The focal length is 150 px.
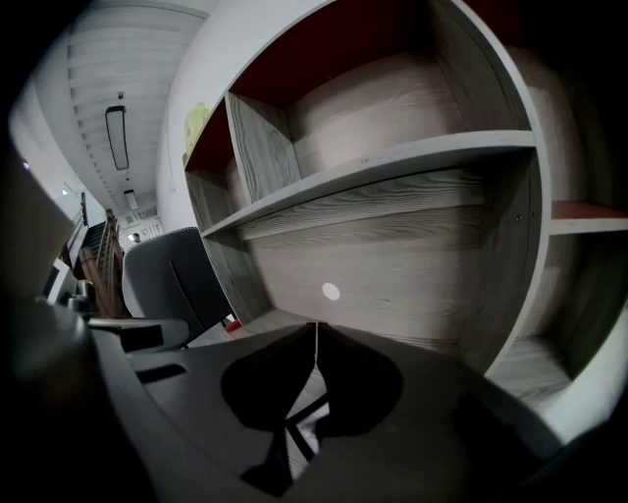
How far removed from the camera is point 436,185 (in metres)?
0.16

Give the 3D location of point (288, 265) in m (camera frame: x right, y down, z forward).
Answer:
(-0.078, 0.038, 0.401)

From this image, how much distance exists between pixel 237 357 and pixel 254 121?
0.30m

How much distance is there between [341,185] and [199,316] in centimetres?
67.2

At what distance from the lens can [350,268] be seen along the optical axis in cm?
30.0

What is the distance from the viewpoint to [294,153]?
270mm

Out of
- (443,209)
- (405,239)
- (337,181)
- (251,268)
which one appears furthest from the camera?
(251,268)

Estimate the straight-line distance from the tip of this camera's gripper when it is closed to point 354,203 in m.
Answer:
0.19

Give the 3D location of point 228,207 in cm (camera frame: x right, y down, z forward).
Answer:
(-29.9, -14.8, 44.3)

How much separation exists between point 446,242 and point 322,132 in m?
0.28

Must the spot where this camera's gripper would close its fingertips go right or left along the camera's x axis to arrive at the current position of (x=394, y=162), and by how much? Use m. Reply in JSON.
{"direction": "right", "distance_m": 0.067}

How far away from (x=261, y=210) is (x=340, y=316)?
0.32 m

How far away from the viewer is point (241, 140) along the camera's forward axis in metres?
0.17

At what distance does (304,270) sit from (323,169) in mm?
238

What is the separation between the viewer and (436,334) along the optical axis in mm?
238

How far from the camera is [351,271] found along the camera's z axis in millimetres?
300

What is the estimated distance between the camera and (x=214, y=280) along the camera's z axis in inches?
20.60

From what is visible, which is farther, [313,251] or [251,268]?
[251,268]

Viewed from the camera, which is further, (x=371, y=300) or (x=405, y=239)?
(x=371, y=300)

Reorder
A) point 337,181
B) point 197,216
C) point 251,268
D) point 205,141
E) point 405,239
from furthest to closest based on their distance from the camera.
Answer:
point 251,268 > point 197,216 > point 205,141 > point 405,239 > point 337,181

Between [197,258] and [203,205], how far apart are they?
0.21 metres

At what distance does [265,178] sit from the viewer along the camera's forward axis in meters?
0.21

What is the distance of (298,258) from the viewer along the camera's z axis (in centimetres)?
37.1

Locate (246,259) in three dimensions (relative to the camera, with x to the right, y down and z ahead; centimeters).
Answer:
(-24.8, 2.8, 49.3)

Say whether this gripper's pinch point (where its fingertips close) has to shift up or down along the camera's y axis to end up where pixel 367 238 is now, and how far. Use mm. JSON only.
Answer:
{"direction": "up", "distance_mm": 78}

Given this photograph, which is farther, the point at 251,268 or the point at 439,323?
the point at 251,268

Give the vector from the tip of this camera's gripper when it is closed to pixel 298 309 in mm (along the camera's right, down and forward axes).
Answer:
(-52, 134, 350)
